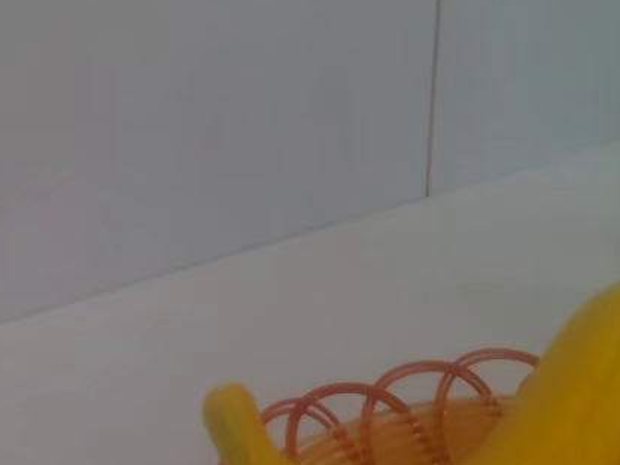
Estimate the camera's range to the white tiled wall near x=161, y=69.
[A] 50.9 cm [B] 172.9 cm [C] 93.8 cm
A
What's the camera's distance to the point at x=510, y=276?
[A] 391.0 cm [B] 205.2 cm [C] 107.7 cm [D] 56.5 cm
D
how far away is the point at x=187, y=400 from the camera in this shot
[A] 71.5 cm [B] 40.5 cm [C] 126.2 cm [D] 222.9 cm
B
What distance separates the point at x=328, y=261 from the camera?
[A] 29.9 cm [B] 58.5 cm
B
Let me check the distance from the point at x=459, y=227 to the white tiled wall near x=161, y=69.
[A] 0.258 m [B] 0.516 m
A
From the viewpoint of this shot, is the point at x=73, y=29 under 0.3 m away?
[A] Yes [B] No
B
